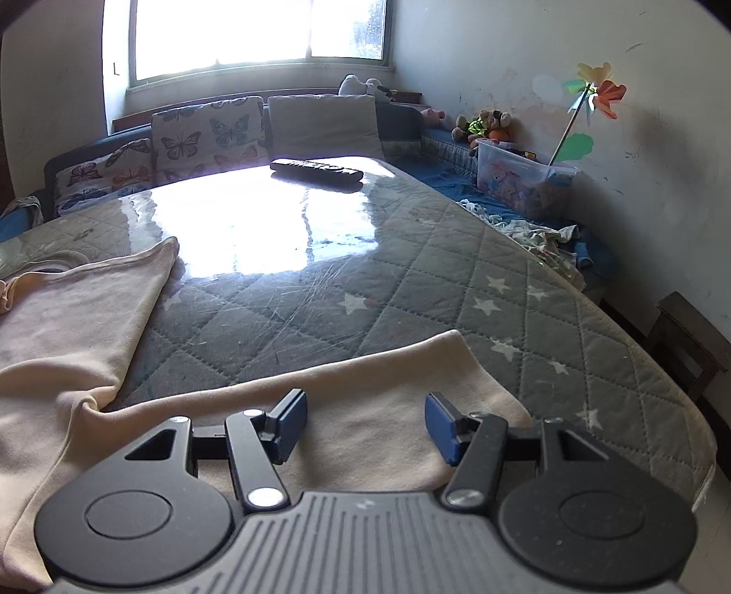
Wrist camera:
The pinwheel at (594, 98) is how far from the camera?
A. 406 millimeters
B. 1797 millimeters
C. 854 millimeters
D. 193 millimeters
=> C
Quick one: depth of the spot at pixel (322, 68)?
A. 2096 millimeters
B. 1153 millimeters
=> A
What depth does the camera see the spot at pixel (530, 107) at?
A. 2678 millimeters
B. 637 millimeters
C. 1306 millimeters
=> C
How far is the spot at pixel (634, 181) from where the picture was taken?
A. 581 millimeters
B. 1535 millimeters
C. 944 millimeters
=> C
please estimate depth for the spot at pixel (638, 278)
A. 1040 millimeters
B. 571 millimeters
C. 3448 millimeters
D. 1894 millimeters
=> A
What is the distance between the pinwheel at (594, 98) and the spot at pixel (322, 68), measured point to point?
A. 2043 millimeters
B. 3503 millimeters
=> A
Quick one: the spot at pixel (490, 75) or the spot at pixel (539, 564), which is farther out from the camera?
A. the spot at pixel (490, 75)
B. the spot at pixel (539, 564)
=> A
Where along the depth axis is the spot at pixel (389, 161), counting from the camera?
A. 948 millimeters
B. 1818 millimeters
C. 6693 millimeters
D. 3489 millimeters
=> B
